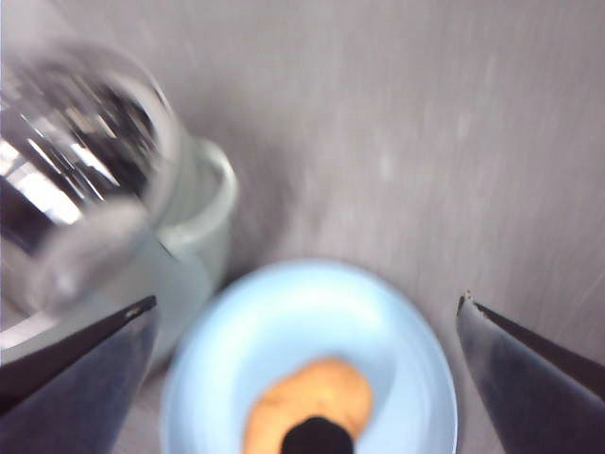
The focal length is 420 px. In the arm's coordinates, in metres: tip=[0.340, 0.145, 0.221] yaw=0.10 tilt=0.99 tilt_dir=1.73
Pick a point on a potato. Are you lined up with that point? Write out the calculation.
Potato: pixel (317, 398)
Spot straight below the gripper: (329, 411)
Gap right in the image: about -0.007 m
Gap up in the image: about 0.007 m
Image right, in the arm's axes = (cos(yaw), sin(yaw)) = (cos(0.10), sin(0.10)) = (0.995, 0.100)
Image up, in the arm's axes = (-sin(yaw), cos(yaw)) = (-0.100, 0.995)
Move = gap right * image right + gap up * image up = -0.007 * (0.995, 0.100) + 0.007 * (-0.100, 0.995) = (-0.008, 0.006) m
New position = tip + move = (0.340, 0.145) + (-0.008, 0.006) = (0.332, 0.151) m
Distance to move = sqrt((-0.008)^2 + 0.006^2) = 0.010 m
Lined up (within 0.02 m)? 0.010 < 0.02, so yes
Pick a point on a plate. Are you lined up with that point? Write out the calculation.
Plate: pixel (312, 313)
Spot straight below the gripper: (329, 411)
Gap right in the image: about -0.014 m
Gap up in the image: about 0.082 m
Image right, in the arm's axes = (cos(yaw), sin(yaw)) = (cos(0.10), sin(0.10)) = (0.995, 0.100)
Image up, in the arm's axes = (-sin(yaw), cos(yaw)) = (-0.100, 0.995)
Move = gap right * image right + gap up * image up = -0.014 * (0.995, 0.100) + 0.082 * (-0.100, 0.995) = (-0.022, 0.080) m
New position = tip + move = (0.340, 0.145) + (-0.022, 0.080) = (0.318, 0.225) m
Distance to move = sqrt((-0.022)^2 + 0.080^2) = 0.083 m
Lined up (within 0.02 m)? 0.083 >= 0.02, so no
